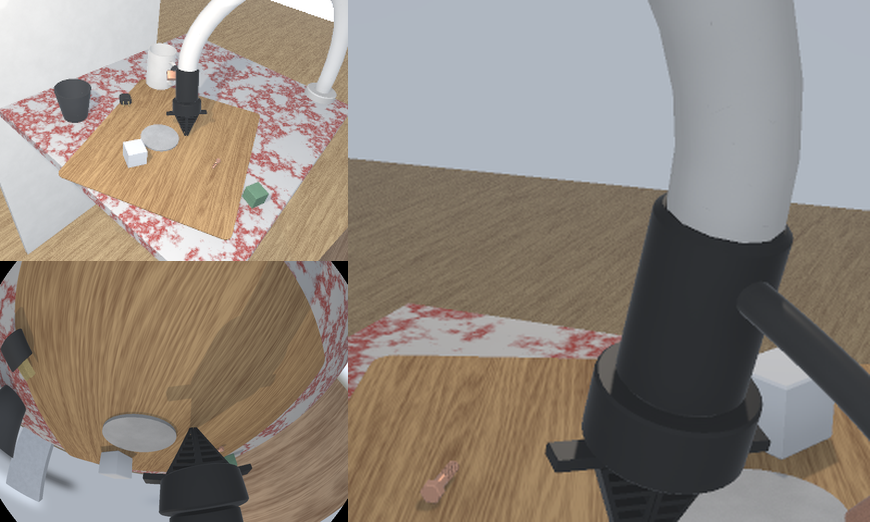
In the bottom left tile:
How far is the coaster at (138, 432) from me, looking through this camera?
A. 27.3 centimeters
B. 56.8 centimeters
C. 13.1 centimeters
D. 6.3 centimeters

C

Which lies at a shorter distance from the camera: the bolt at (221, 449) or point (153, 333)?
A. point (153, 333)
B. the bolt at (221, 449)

A

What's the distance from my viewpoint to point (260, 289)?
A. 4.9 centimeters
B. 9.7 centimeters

A

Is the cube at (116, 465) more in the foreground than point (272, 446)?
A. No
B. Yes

B

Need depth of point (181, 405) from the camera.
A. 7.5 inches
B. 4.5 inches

B

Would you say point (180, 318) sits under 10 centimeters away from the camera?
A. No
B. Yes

B

